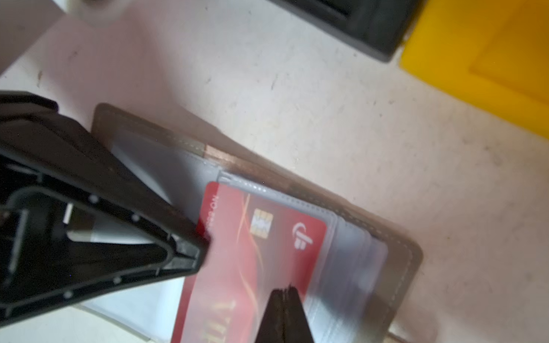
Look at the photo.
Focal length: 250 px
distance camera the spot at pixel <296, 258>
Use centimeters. 11.0 centimetres
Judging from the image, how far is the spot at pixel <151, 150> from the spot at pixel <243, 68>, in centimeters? 6.5 centimetres
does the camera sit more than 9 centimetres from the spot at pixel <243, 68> yes
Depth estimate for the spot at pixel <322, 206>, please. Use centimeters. 10.8 centimetres
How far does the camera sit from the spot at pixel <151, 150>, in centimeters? 13.5 centimetres
